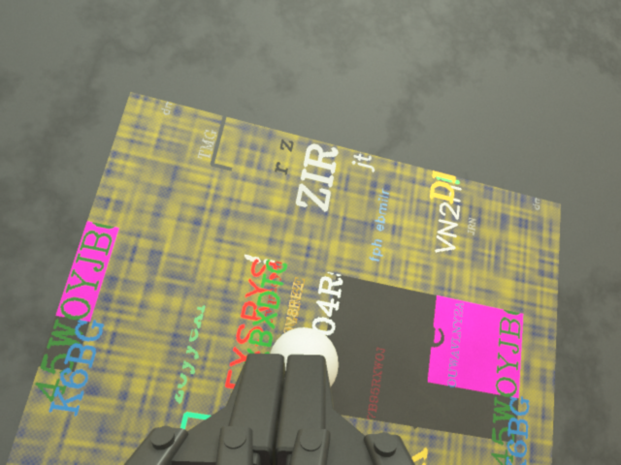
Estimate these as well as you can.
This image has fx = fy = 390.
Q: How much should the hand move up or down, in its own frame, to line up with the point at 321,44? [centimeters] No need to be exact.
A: Up by 9 centimeters
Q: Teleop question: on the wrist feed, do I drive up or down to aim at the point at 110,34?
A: Up
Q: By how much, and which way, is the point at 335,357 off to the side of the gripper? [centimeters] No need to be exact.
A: Right by 2 centimeters
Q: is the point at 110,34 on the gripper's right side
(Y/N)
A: N
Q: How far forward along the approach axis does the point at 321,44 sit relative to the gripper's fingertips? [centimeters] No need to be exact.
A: About 27 centimeters
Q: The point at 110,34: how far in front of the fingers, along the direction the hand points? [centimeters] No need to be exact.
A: About 23 centimeters
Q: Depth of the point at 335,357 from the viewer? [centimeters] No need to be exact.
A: About 24 centimeters
